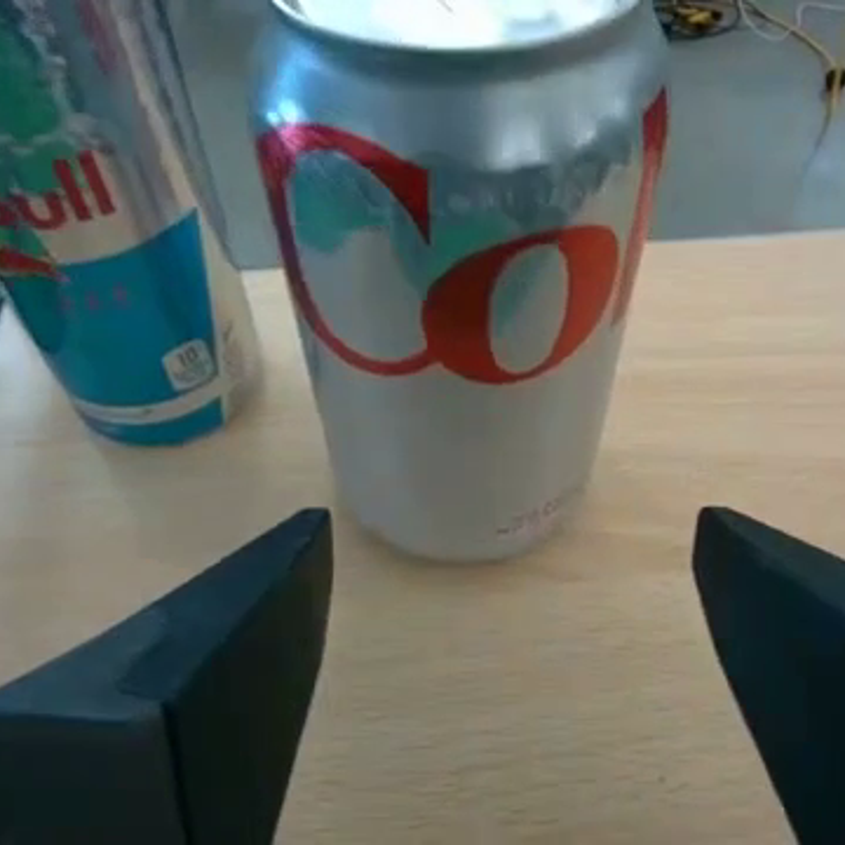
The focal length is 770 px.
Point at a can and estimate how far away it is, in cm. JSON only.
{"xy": [461, 118], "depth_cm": 9.9}
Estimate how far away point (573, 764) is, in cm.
16.0
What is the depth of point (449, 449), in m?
0.148
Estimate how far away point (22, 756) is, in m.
0.042
